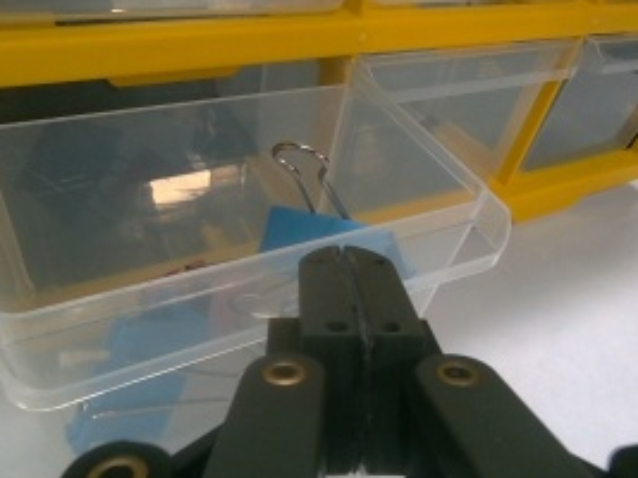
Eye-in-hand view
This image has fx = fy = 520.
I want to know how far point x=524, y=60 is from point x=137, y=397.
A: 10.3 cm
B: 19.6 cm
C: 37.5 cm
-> B
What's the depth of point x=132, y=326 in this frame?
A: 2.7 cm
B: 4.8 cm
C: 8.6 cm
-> C
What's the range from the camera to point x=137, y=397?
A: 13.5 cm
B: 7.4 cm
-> A
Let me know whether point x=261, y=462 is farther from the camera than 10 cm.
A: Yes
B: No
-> B
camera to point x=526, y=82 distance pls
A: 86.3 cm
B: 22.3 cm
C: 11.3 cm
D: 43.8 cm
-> B
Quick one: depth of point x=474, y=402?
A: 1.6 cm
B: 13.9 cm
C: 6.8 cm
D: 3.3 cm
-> C
